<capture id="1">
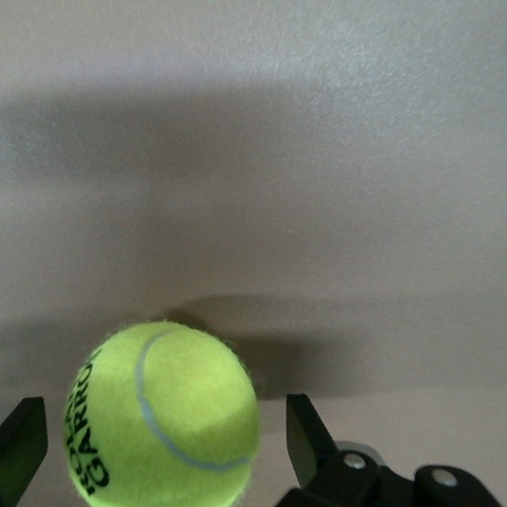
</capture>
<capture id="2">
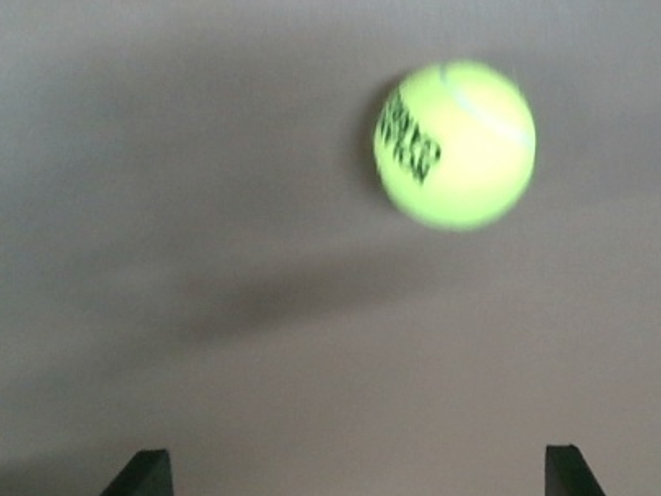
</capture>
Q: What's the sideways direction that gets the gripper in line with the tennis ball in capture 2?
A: Right.
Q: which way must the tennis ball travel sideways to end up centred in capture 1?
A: Right.
